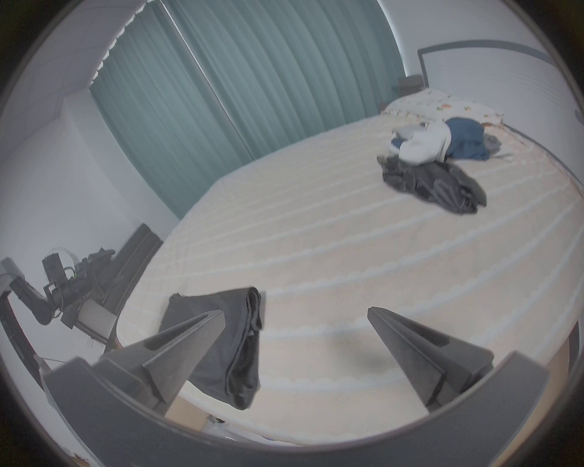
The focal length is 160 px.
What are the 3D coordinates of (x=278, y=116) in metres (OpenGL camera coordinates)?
(-0.123, 1.086, -1.257)

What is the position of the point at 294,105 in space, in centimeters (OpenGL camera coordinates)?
(2.3, 115.0, -117.9)

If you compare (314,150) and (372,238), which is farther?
(314,150)

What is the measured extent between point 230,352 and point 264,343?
0.213 ft

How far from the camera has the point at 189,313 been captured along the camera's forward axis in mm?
304

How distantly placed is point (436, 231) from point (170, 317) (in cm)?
62.1

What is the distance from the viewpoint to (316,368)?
0.553ft

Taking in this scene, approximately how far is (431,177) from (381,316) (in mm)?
349

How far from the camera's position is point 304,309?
240 millimetres

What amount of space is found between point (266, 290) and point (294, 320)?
0.287 feet

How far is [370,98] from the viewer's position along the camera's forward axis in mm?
1081

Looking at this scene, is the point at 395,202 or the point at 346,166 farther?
the point at 346,166

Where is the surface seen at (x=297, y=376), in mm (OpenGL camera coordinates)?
(8, -193, -168)

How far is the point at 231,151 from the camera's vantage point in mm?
1493

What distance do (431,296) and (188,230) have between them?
3.131 feet

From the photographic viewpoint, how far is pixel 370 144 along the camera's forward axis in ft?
1.89

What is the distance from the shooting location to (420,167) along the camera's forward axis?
0.940ft

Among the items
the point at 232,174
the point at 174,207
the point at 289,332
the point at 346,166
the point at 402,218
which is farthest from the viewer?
the point at 174,207

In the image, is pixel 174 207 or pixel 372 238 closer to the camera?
pixel 372 238

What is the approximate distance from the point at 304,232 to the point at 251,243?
0.511 ft

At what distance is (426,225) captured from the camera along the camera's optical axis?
23.9 cm

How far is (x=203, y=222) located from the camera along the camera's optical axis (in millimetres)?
732

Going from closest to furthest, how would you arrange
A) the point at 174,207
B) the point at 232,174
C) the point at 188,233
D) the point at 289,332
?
the point at 289,332 < the point at 188,233 < the point at 232,174 < the point at 174,207
